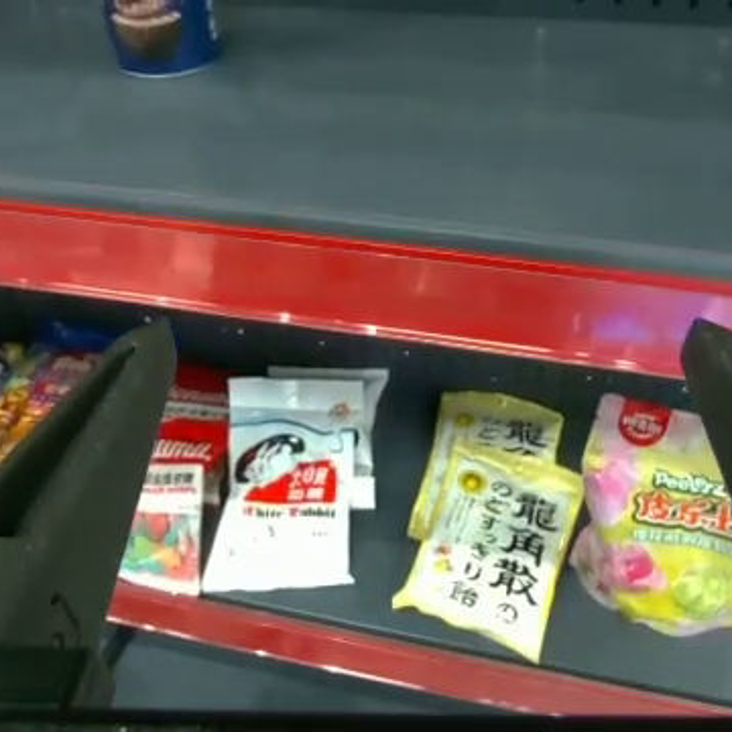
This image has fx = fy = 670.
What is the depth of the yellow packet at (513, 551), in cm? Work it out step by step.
Physical size ≈ 12.1 cm
Opposite edges: (434, 520), (559, 569)
Apparent size = √((559 − 434)² + (569 − 520)²) = 134 px
Depth = focal length × physical size / apparent size = 670 × 12.1 / 134 = 60.5 cm
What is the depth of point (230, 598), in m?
0.61
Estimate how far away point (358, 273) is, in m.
0.28
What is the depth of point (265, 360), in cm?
81.5
